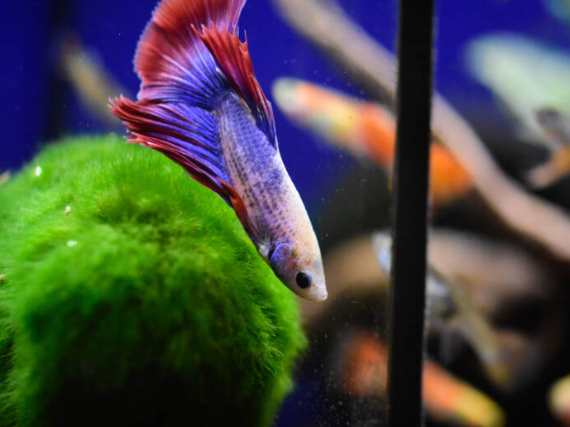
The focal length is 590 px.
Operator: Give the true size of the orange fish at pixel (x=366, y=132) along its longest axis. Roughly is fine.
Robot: 5 centimetres
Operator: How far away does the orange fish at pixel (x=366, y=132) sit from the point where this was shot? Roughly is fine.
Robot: 14 centimetres
